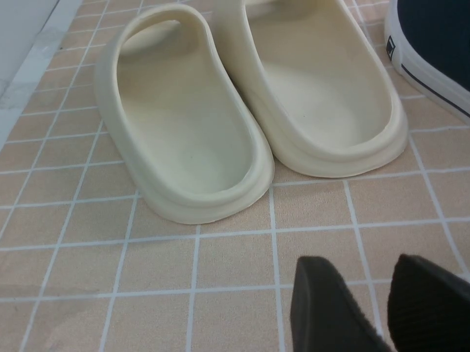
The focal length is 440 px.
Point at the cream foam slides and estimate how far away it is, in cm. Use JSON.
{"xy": [190, 126], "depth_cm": 37.5}
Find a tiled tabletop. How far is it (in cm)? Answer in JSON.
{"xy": [166, 254], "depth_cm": 30.4}
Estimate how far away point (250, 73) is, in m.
0.341
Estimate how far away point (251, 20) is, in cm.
42.1
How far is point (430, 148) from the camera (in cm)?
32.2
